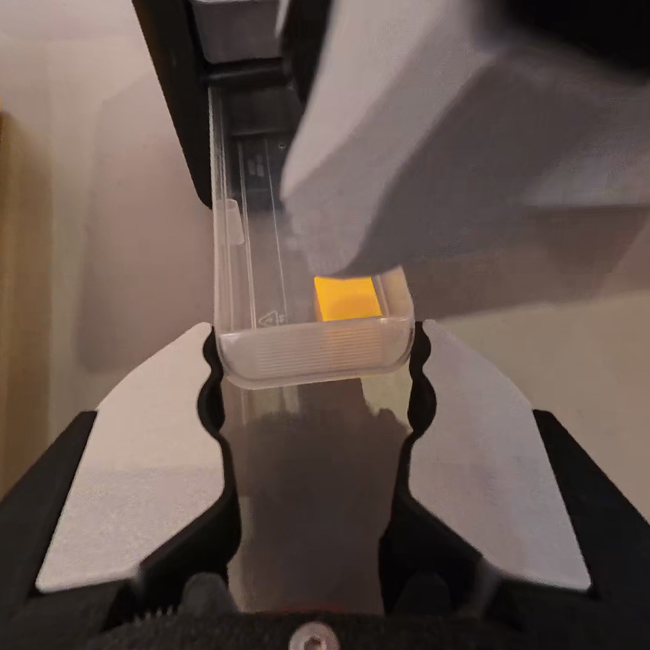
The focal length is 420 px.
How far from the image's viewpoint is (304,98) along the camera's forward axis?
88 millimetres

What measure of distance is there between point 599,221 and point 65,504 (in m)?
0.25

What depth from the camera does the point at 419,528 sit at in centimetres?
6.7

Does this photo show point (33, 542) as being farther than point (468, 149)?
Yes

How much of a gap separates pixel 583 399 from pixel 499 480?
127mm

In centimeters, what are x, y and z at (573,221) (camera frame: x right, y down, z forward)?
(12.6, -5.1, 22.0)

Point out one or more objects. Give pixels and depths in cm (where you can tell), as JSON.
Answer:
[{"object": "black cabinet", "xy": [158, 17], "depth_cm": 13.9}, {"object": "small yellow block", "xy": [349, 301], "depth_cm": 13.8}, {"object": "clear plastic drawer", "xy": [240, 283]}]

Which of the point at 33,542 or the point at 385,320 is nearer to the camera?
the point at 33,542

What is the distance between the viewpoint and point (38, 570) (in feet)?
0.19

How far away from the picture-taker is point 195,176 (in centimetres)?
19.5

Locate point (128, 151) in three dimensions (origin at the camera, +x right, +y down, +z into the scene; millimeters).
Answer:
(-110, -96, 244)

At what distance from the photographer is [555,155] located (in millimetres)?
37

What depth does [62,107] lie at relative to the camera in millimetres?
261

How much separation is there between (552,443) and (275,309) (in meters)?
0.11

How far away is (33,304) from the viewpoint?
7.66 inches

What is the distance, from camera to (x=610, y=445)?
0.540 ft

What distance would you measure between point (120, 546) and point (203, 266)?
6.27 inches
